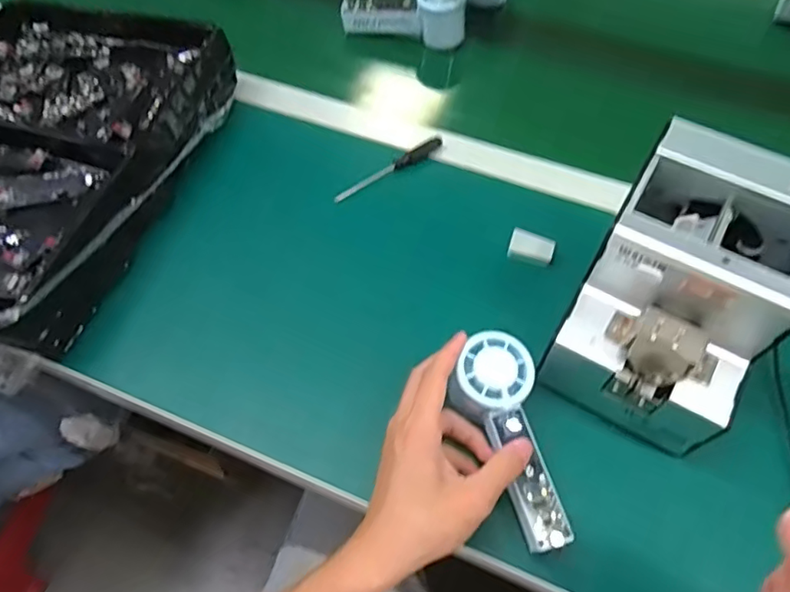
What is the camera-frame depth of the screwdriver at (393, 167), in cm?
58.6
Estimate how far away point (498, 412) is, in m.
0.39
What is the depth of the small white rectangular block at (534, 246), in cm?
52.2
